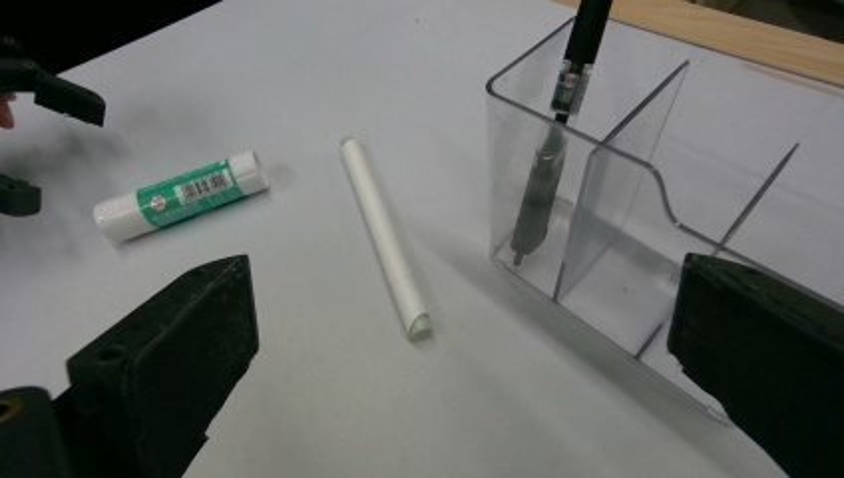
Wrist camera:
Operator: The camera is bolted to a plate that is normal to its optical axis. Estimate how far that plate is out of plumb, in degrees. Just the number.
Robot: 53
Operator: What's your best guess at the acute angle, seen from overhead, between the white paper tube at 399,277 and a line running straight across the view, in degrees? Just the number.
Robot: 70
